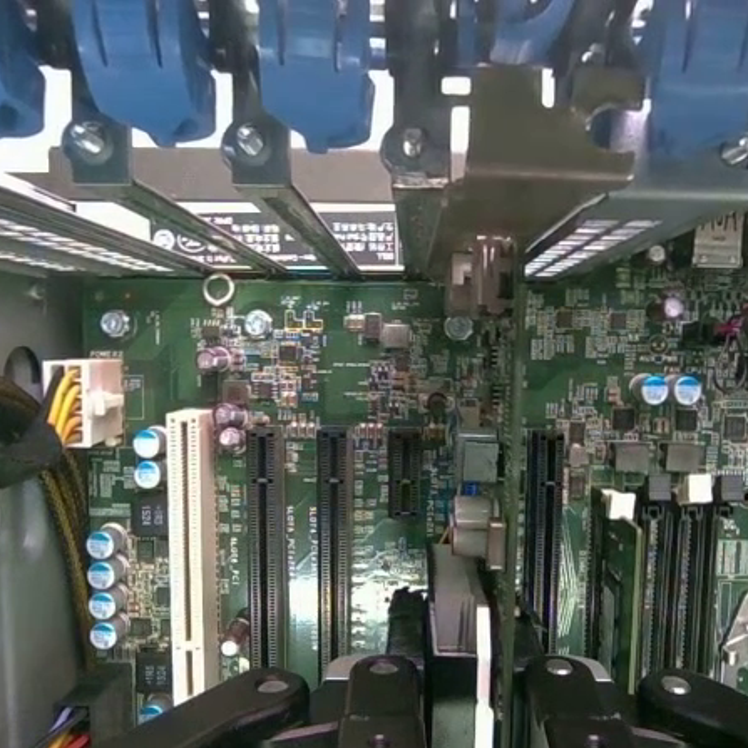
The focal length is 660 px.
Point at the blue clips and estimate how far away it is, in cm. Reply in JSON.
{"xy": [139, 66], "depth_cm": 6.9}
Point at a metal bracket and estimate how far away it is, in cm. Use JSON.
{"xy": [532, 158], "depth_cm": 8.0}
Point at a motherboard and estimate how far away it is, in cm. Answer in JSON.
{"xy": [357, 357], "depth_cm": 19.4}
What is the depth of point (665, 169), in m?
0.082
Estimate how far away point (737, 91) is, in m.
0.070
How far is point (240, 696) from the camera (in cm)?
9.5
